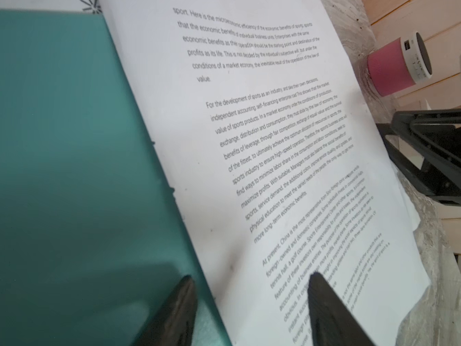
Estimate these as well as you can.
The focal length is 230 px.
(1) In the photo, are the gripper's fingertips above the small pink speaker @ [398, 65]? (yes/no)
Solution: No.
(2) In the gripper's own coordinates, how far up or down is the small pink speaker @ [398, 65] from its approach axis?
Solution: 5.2 centimetres up.
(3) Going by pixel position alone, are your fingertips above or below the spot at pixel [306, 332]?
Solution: Above.
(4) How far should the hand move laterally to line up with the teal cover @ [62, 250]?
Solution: 6.0 centimetres left.
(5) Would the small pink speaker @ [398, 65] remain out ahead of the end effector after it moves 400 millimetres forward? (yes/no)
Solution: No.
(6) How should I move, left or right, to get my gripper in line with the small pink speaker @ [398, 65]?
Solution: Right.
